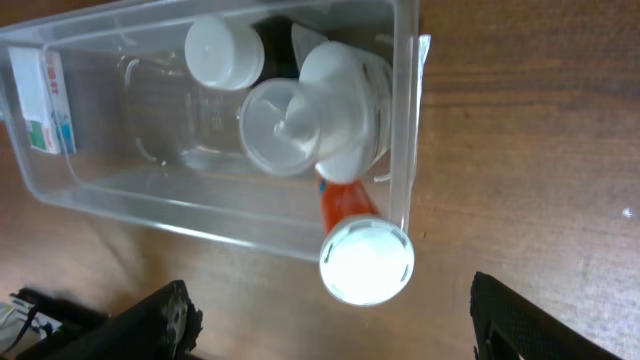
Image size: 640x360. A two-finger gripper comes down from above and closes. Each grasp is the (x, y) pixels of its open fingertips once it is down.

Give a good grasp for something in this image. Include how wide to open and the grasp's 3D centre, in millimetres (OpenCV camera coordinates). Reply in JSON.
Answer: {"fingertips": [[325, 201], [442, 271]], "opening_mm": 56, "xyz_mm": [27, 24, 137]}

